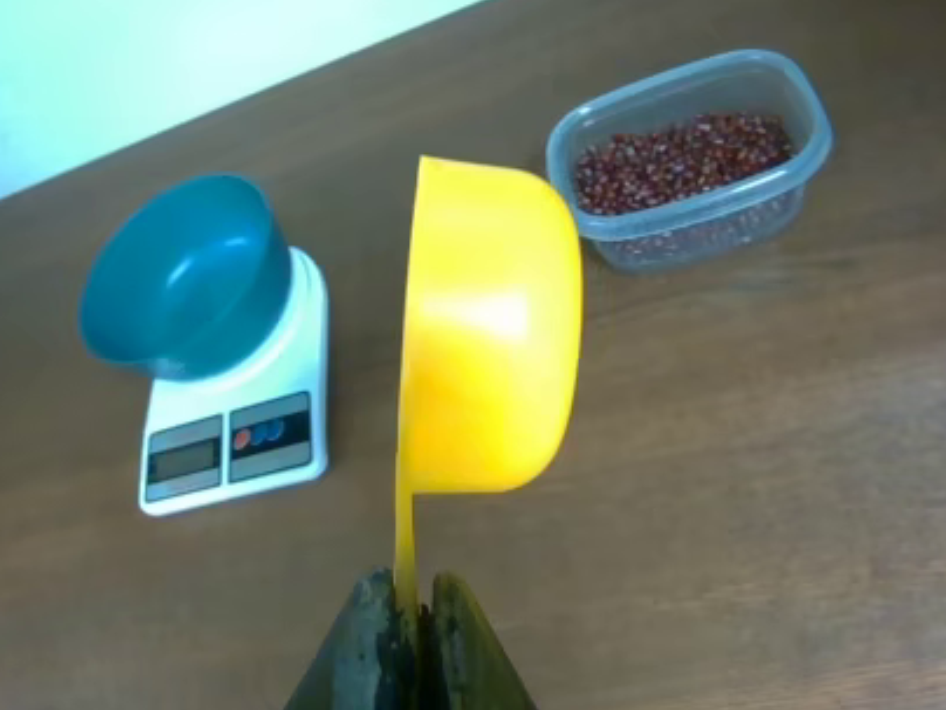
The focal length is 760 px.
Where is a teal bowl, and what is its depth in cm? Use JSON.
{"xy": [190, 275], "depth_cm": 63.0}
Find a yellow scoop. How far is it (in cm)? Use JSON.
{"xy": [492, 366], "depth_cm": 11.0}
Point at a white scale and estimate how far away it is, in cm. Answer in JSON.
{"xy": [232, 432], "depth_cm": 55.8}
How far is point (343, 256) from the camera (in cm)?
64.1
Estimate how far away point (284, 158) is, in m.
0.75
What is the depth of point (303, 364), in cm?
56.1
